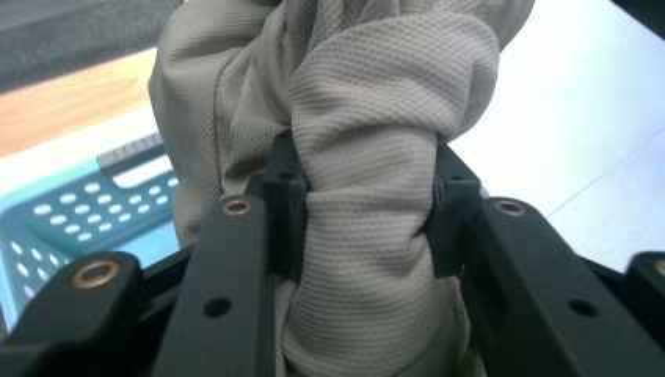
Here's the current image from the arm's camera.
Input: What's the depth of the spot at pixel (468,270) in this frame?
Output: The camera is 3.3 in from the spot at pixel (468,270).
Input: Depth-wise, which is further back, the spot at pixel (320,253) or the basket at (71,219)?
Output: That's the basket at (71,219).
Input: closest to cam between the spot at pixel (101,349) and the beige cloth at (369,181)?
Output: The spot at pixel (101,349).
